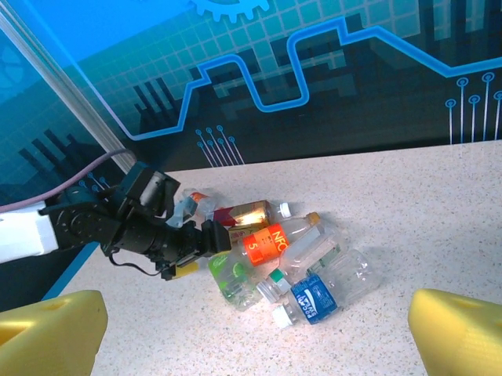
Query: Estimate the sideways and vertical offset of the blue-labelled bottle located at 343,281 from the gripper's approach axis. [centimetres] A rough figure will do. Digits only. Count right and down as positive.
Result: (13, 25)
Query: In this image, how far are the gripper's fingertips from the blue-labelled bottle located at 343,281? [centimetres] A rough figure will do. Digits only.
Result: 40
